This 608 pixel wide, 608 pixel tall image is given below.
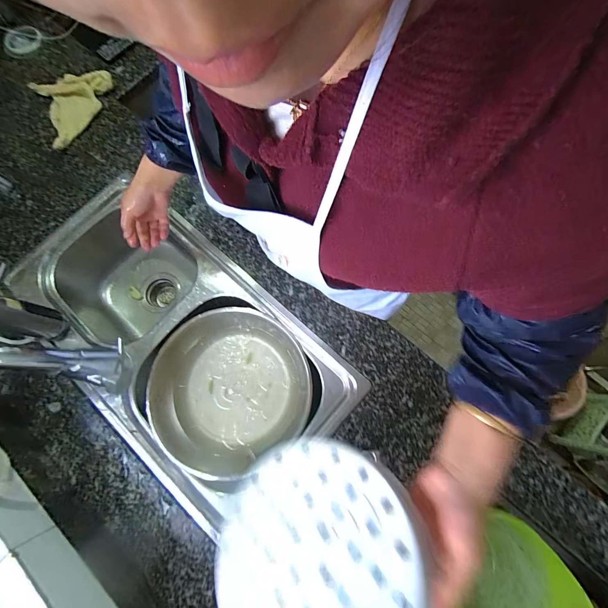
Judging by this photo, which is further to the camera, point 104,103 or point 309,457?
point 104,103

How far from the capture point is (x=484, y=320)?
1.031 feet

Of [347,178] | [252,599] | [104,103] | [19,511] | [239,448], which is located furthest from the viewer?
[104,103]

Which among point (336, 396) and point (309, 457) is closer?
point (309, 457)

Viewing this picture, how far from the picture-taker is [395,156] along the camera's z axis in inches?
6.08

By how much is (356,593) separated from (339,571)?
0.021 meters

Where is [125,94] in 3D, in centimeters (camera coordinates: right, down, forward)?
(-42.3, -49.4, 73.5)

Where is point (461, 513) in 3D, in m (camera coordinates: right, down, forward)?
(0.146, 0.194, 0.288)

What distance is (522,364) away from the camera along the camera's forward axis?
12.30 inches

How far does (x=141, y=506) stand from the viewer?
528 mm

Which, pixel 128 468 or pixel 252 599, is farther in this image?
pixel 128 468

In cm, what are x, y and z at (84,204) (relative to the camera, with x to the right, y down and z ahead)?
(-47.1, -21.3, 66.7)

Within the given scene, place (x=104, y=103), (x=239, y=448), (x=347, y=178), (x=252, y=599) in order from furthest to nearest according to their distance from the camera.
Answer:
1. (x=104, y=103)
2. (x=239, y=448)
3. (x=252, y=599)
4. (x=347, y=178)

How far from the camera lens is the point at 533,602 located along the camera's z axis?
447 millimetres

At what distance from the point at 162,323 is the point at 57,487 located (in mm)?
311

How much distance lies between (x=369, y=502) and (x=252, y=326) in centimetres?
42.8

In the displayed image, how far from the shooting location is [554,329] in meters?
0.286

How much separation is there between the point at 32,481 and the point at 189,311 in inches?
14.23

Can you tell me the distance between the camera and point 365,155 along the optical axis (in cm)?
16.8

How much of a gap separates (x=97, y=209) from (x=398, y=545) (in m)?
0.784

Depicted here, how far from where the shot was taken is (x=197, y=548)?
50.7 cm

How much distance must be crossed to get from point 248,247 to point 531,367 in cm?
50.5

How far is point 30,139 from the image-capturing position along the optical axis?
0.708m
